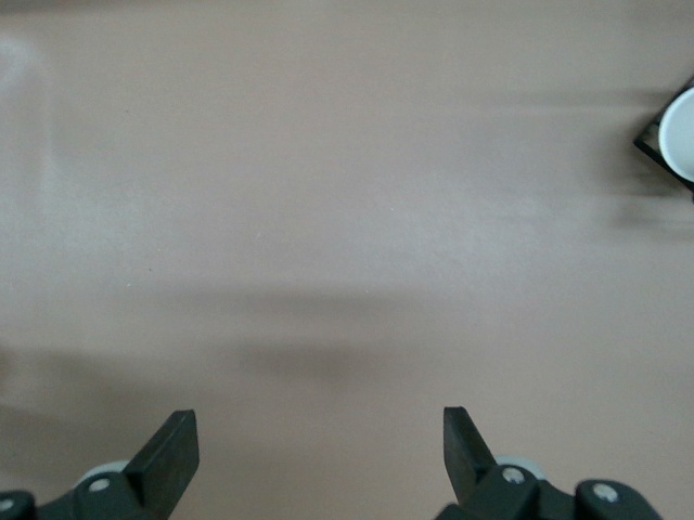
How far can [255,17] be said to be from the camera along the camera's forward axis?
1.701ft

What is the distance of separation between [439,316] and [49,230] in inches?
20.47

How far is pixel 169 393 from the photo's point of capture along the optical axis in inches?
21.06

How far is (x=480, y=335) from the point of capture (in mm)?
489

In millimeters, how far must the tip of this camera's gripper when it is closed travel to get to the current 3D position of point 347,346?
347

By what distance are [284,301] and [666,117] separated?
1.458 feet

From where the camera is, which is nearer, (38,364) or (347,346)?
(347,346)

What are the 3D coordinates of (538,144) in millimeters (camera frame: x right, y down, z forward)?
(217, -135, 480)

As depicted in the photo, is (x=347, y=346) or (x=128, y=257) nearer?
(x=347, y=346)

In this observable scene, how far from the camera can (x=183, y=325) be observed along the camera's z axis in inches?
20.94

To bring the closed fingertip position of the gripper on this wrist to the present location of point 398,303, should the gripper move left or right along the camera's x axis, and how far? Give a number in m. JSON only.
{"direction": "right", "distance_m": 0.069}

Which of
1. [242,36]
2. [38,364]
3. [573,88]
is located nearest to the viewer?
[573,88]

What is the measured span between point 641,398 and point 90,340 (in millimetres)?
677

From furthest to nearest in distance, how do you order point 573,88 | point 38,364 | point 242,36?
point 38,364 > point 242,36 > point 573,88

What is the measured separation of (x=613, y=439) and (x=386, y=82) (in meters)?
0.490

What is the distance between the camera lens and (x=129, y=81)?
0.539 meters

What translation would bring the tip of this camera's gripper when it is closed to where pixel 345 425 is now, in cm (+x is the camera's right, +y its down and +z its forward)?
(0.6, 13.9, 34.5)

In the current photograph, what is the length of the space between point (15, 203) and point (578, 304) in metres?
0.726

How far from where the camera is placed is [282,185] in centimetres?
51.6

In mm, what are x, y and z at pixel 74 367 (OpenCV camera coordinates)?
(-364, 141, 550)

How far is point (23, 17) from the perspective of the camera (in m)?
0.556

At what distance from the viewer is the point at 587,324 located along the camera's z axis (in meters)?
0.476

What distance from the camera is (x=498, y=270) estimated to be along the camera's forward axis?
48.6 centimetres

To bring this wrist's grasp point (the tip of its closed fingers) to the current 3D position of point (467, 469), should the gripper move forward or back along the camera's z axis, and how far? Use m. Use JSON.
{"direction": "back", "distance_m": 0.045}

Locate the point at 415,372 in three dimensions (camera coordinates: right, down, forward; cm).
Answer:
(7.9, 13.1, 49.8)

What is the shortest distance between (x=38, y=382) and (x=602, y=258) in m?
0.727
